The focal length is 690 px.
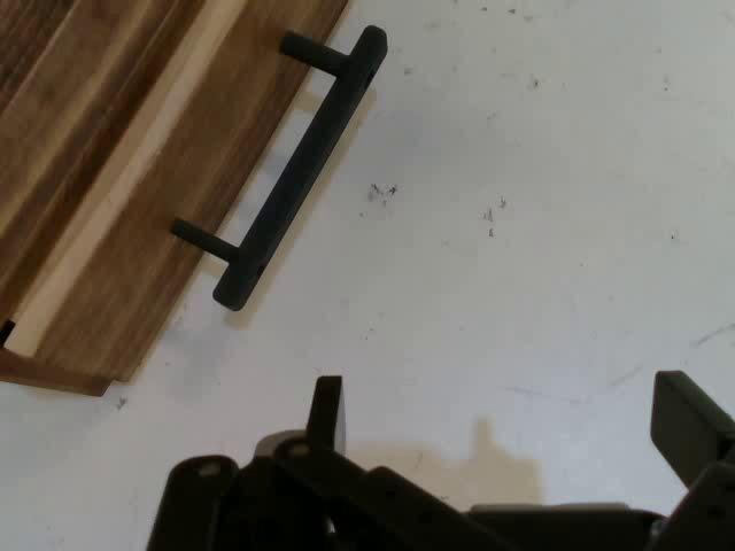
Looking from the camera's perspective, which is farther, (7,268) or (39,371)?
(39,371)

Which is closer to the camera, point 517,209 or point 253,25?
point 253,25

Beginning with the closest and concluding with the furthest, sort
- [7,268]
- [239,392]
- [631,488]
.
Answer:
[7,268]
[631,488]
[239,392]

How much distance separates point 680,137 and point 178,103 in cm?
30.0

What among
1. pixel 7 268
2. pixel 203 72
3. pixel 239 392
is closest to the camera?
pixel 7 268

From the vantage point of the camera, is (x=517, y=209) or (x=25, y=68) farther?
(x=517, y=209)

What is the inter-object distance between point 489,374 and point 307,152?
16.7 cm

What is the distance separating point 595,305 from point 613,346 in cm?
2.5

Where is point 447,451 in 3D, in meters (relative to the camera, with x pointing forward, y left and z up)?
(0.400, -0.045, -0.102)

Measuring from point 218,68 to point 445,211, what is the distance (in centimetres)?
16.3

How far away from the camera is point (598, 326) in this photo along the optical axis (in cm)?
40.9

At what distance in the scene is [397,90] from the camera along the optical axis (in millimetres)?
465

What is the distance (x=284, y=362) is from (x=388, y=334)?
0.066 m

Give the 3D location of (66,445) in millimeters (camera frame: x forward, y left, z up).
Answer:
(428, 184, -105)

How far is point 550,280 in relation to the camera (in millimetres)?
420

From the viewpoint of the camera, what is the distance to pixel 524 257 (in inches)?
16.76

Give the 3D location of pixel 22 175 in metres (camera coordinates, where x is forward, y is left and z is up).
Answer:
(0.322, 0.158, 0.046)

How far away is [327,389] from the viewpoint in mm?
165

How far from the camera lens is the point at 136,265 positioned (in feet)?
1.211

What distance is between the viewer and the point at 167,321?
440 millimetres

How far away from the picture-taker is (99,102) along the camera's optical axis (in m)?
0.328

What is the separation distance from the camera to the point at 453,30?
1.548 feet

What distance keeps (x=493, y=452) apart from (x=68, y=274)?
0.803ft
